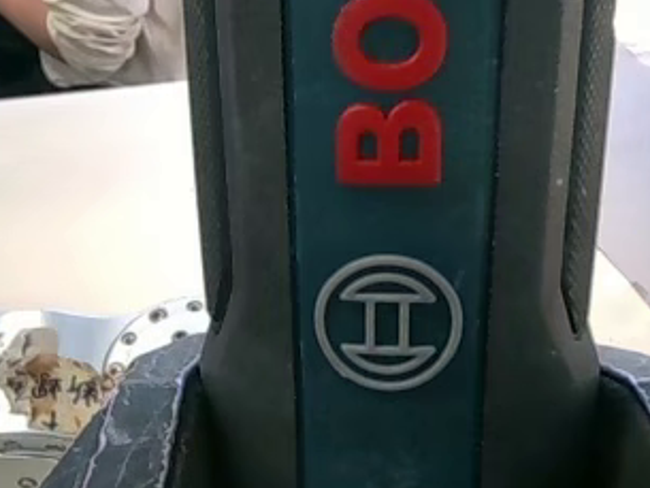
What is the Euclidean distance between the spot at pixel [13, 288] and the spot at pixel [403, 405] (inches)? No need to be exact.
Going straight from the spot at pixel [13, 288] to the spot at pixel [403, 405] covers 16 inches.
What's the difference between how far the spot at pixel [13, 288] is and how far the spot at pixel [403, 405] is from the camera (inches)? No need to be exact.
The difference in camera distance, the spot at pixel [13, 288] minus the spot at pixel [403, 405], is 15 inches.
Where along the depth axis is the spot at pixel [576, 235], counting from the camera (inches)? No need to be exact.
The range from the camera to the spot at pixel [576, 235] is 3 inches.
The spot at pixel [420, 314] is how far from the camera (inches)? No need to be exact.
The spot at pixel [420, 314] appears at a camera distance of 3 inches.
Please tell me the depth of the spot at pixel [489, 454] as seen from the camera. Use inches. No need to be exact.
The spot at pixel [489, 454] is at a depth of 3 inches.
